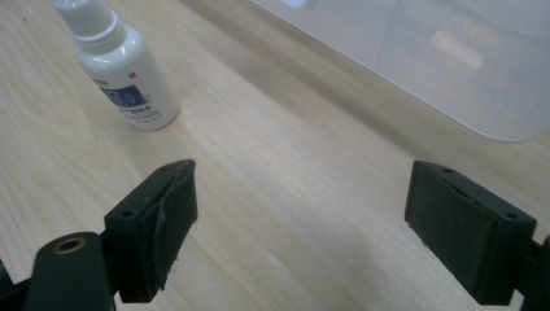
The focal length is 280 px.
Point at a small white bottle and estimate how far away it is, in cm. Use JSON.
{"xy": [117, 61], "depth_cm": 12.1}
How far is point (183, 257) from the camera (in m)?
0.133
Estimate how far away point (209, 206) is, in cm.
14.3
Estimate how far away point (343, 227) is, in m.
0.135
